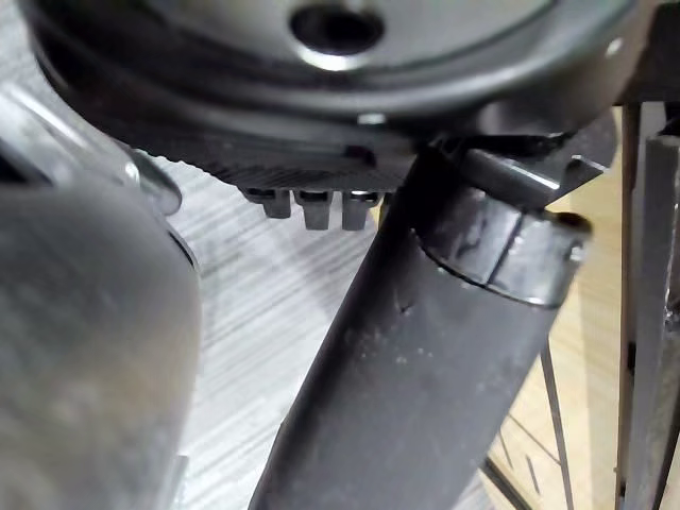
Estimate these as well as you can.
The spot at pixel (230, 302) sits 67.1 cm from the camera.
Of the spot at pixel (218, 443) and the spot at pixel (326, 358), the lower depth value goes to the spot at pixel (326, 358).
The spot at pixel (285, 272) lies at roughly 68.1 cm from the camera.
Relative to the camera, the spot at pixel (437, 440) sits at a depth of 5.7 cm.
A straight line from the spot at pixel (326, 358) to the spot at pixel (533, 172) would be 4.7 cm long.
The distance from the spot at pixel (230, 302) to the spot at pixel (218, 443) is 41.3 cm.
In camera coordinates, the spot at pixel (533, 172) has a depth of 4.9 cm.
